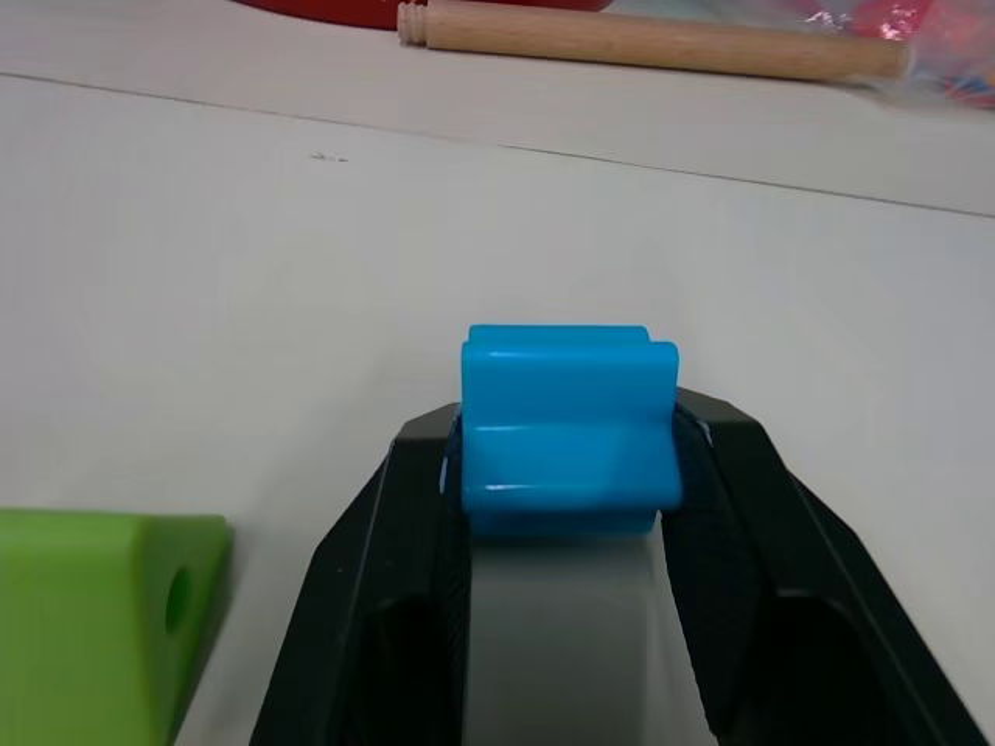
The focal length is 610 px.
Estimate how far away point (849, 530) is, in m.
0.064
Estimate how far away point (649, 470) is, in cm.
7.9
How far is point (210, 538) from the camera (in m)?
0.091
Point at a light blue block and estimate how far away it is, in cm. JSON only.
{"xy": [571, 425], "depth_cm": 8.5}
